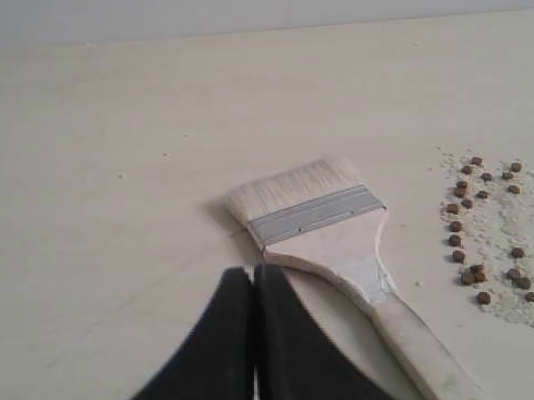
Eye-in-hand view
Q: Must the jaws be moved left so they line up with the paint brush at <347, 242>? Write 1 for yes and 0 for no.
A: 0
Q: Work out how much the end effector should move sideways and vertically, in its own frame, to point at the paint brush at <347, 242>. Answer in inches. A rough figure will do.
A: In the end effector's frame, pointing the fingers straight at the paint brush at <347, 242> calls for a shift of 3 inches right and 4 inches down.
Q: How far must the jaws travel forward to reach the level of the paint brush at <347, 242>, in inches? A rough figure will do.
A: The forward distance from the fingertips along the tool axis to the paint brush at <347, 242> is 8 inches.
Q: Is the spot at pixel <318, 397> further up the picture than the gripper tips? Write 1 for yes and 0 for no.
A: 0.
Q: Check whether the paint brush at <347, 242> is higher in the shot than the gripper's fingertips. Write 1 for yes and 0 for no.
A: 1.
